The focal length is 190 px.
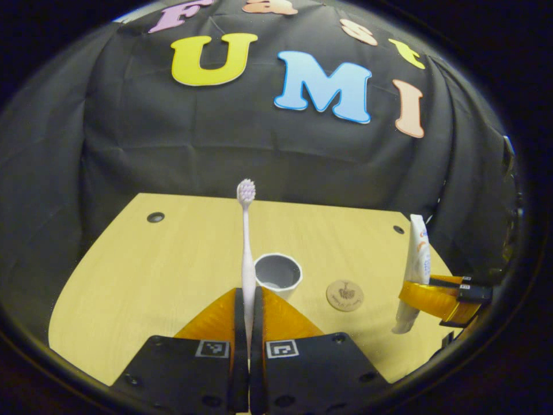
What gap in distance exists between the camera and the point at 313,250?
501 millimetres

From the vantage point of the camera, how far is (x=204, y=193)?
28.32 inches

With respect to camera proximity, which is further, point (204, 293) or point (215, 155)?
point (215, 155)

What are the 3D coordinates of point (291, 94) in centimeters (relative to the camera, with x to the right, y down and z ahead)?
(7.3, -45.9, 54.6)

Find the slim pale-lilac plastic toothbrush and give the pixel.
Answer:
(246, 242)

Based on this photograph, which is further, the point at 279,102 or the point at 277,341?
the point at 279,102

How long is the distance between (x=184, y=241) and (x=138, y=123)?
0.587 metres

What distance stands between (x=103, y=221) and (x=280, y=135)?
1110 mm

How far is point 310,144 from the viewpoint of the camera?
651 mm

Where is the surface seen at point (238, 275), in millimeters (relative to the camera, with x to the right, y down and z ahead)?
(-82, 173, 382)

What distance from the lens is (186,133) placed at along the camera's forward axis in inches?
22.80

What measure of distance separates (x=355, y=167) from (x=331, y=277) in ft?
1.691

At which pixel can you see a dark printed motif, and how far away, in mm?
(345, 295), 368 mm

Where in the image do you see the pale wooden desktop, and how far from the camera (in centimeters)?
(151, 271), 32.9 centimeters

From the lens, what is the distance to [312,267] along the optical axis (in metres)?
0.441

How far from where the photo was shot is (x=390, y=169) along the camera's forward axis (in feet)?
2.232

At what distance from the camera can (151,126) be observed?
1.755 feet

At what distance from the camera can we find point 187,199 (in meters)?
0.648

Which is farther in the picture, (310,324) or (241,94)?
(241,94)

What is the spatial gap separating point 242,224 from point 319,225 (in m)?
0.264
